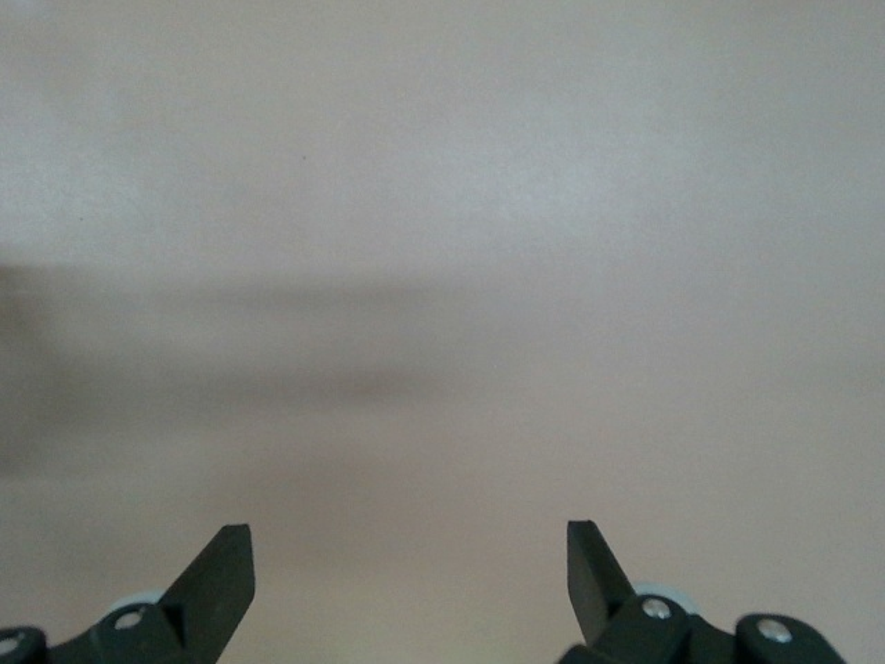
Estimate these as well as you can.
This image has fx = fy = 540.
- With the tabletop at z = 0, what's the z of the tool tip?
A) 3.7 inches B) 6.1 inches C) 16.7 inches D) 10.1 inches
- C
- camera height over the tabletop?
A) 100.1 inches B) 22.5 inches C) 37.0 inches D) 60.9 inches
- B
